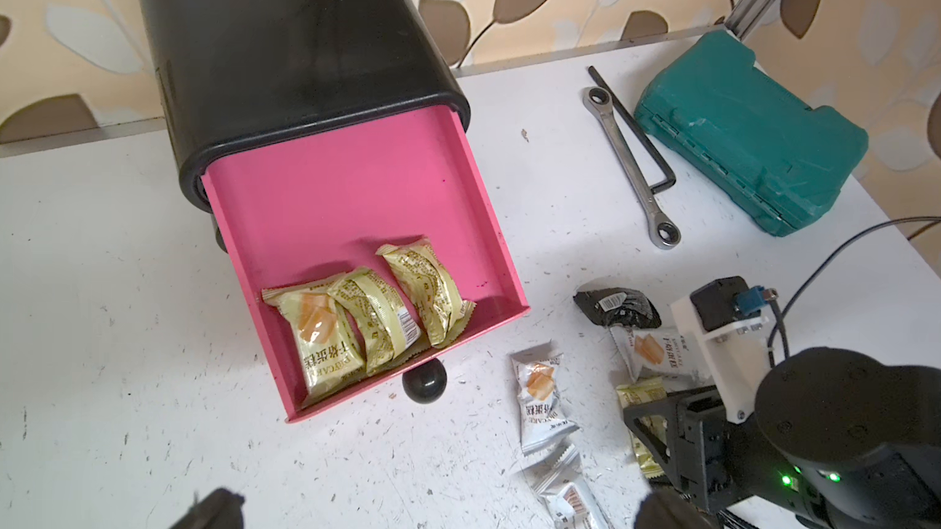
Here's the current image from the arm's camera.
**Question:** Of the two objects the black packet at (616,305) and the frontmost yellow-green packet at (428,285), which is at the greater distance from the gripper's fingertips?
**Answer:** the black packet

**Question:** Which side of the image would the pulled-out pink drawer at (312,200) move toward on its way to the black packet at (616,305), the left or the right?
**Answer:** right

**Question:** Which vertical direction in the frame gets the pulled-out pink drawer at (312,200) over to the frontmost yellow-green packet at (428,285)?
**Answer:** down

